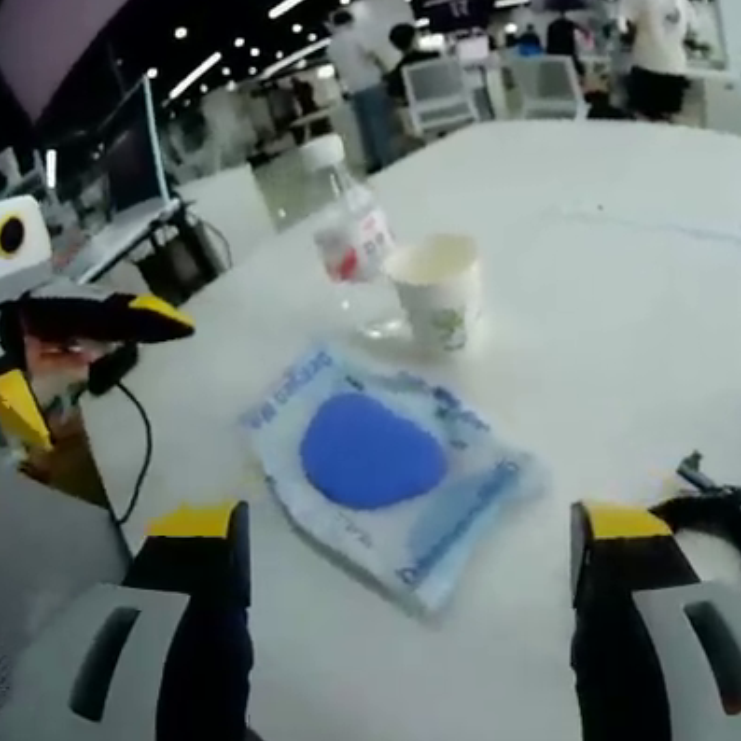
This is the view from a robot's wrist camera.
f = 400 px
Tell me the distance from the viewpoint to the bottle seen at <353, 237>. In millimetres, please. 296 millimetres.
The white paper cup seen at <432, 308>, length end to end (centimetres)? 8.7 centimetres.
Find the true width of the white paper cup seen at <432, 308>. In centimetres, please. 5.7 centimetres.
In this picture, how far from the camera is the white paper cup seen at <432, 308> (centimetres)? 27.0 centimetres.
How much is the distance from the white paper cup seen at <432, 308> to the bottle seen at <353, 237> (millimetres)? 85 millimetres.
